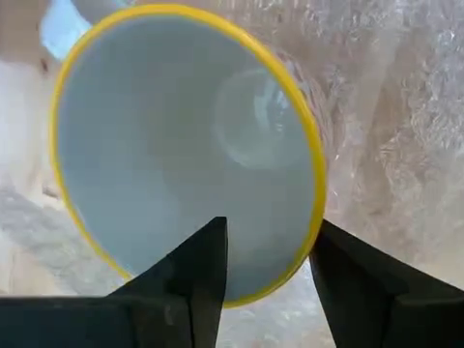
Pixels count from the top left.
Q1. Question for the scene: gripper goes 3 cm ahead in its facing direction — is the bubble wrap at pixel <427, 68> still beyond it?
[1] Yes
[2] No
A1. 1

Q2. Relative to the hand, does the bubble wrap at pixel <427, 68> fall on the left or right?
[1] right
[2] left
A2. 1

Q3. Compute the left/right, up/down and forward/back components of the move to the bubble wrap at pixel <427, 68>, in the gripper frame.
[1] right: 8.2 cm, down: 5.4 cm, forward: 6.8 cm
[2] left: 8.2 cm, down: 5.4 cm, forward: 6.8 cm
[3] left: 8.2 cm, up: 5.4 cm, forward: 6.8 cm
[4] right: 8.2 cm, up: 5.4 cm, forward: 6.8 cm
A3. 4

